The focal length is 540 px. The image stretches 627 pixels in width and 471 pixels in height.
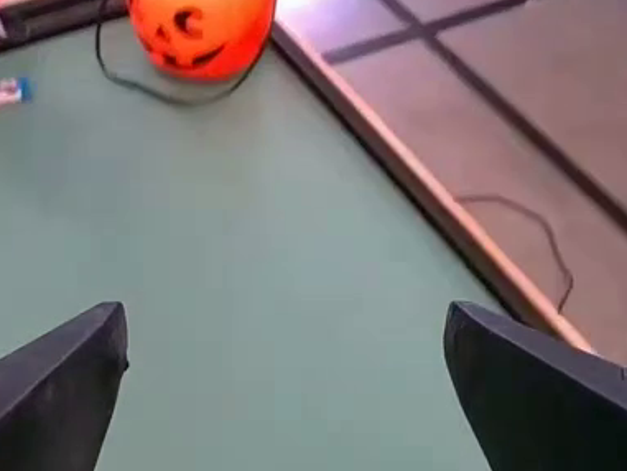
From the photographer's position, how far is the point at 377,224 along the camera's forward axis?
52.7cm

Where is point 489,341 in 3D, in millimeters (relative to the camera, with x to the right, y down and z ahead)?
(29, 18, 95)

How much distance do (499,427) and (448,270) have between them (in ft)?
1.39

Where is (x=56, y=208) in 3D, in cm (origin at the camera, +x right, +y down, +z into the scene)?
(-24.6, -2.6, 48.9)

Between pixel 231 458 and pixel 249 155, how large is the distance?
0.972ft

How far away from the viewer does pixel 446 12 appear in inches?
87.49

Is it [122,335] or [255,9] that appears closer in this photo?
[122,335]

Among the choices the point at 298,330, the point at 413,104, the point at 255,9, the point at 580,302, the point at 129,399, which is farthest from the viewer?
the point at 413,104

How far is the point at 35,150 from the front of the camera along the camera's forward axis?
20.63 inches

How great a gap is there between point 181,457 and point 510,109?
1.84 m

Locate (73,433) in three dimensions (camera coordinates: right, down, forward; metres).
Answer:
(-0.036, 0.030, 0.076)

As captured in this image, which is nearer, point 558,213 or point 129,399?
point 129,399

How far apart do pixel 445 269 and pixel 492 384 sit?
42.4 cm

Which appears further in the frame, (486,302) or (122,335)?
(486,302)

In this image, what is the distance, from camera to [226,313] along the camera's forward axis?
0.46m

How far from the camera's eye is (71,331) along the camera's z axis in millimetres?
84

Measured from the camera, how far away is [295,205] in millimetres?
527

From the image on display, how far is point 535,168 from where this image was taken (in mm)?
1811

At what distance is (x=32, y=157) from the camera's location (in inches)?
20.45

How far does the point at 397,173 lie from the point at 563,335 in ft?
0.68

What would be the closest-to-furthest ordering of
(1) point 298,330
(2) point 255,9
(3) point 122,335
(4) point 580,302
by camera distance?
1. (3) point 122,335
2. (1) point 298,330
3. (2) point 255,9
4. (4) point 580,302

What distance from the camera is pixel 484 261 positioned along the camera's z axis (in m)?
0.50

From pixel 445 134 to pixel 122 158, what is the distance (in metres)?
1.48
